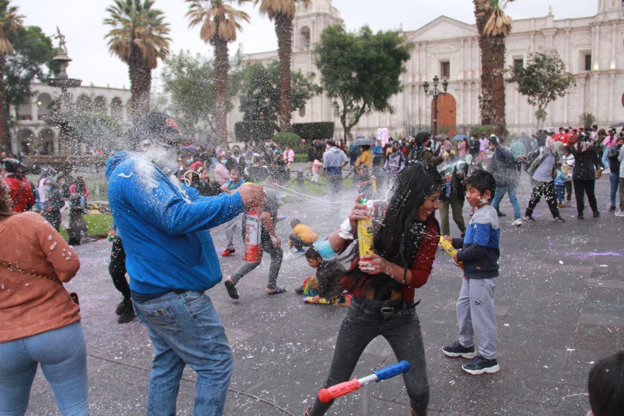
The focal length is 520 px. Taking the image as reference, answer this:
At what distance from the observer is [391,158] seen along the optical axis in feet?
55.1

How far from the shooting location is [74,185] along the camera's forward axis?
1042 cm

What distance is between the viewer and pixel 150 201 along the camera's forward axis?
2391 millimetres

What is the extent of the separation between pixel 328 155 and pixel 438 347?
9.55m

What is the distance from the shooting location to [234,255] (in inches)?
335

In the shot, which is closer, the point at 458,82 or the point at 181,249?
the point at 181,249

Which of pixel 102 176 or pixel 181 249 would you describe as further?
pixel 102 176

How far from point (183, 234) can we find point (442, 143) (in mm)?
16781

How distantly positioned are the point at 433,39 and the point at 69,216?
47104 millimetres

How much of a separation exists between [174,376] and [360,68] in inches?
1432

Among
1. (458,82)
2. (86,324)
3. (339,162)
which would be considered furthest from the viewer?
(458,82)

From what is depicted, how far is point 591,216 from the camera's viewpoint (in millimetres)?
10680

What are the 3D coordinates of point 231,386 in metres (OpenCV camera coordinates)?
(-0.59, 1.31, 3.81)

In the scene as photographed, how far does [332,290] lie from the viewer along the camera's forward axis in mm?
2768

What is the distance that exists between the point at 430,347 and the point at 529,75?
35702 mm

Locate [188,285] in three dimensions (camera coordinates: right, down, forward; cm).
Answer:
(-59, 37, 249)

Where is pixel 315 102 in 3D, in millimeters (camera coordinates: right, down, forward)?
(355, -10922, 53906)

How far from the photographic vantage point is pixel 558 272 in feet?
21.8

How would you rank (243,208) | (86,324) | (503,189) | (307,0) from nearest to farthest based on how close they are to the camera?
(243,208) → (86,324) → (503,189) → (307,0)

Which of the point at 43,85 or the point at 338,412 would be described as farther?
the point at 43,85

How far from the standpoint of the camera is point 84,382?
8.38 ft

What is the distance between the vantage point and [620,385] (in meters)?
1.35

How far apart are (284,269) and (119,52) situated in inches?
922
